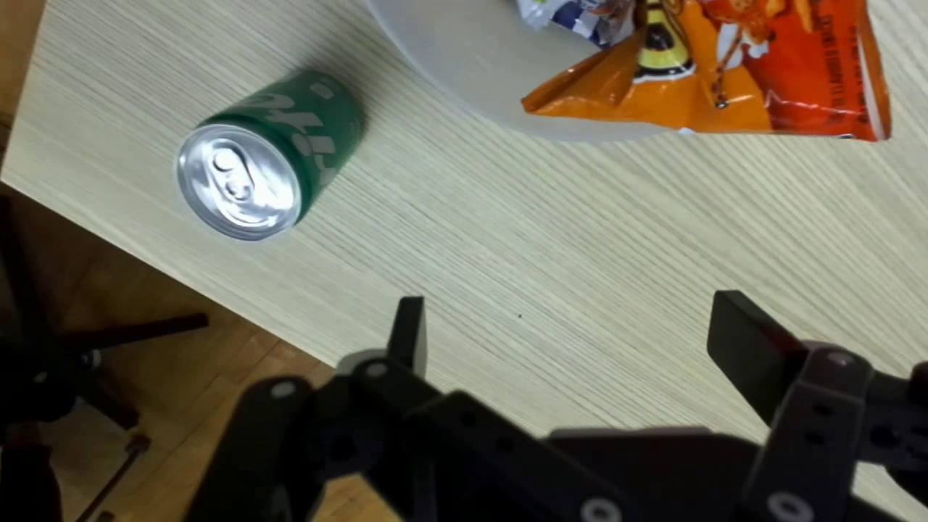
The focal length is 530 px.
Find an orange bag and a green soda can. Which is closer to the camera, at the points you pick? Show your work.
Orange bag: pixel (811, 72), depth: about 17.0 cm
Green soda can: pixel (318, 131), depth: about 24.6 cm
Compare the depths: 17.0 < 24.6
Answer: orange bag
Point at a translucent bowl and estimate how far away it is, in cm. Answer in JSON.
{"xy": [464, 79], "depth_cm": 22.9}
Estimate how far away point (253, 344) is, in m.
1.392
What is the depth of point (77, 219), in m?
0.364
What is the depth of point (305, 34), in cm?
29.0
